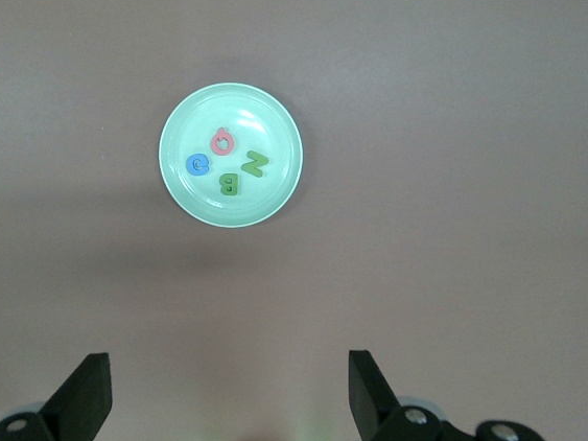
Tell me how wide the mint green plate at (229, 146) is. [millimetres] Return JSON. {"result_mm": 199}
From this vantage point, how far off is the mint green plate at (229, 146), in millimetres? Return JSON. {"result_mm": 576}
